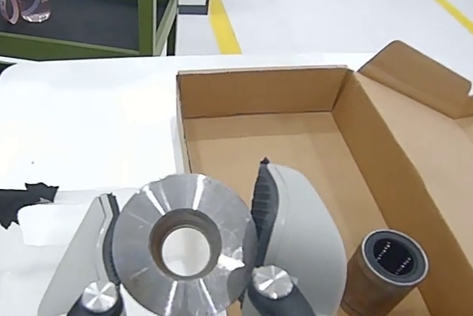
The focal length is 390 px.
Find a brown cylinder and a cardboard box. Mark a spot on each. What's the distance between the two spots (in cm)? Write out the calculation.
Brown cylinder: at (373, 274), depth ~ 29.4 cm
Cardboard box: at (384, 157), depth ~ 41.0 cm
Difference across the image ~ 11.9 cm
Depth difference = 41.0 - 29.4 = 11.6 cm
Distance = sqrt(difference across the image**2 + depth difference**2) = sqrt(11.9**2 + 11.6**2) = 16.6 cm
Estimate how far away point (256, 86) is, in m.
0.473
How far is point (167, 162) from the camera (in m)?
0.454
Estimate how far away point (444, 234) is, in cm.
32.9
